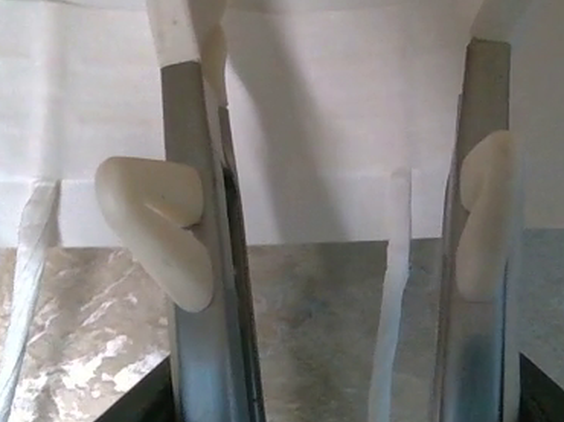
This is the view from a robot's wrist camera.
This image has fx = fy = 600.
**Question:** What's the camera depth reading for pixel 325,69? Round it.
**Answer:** 5 inches

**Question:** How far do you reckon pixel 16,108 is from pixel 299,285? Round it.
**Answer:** 3 inches

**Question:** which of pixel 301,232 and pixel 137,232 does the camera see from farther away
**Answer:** pixel 301,232

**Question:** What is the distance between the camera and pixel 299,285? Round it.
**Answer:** 6 inches

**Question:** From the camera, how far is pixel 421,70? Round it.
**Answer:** 5 inches

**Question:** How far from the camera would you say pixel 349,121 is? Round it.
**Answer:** 5 inches

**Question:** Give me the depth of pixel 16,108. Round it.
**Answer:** 5 inches

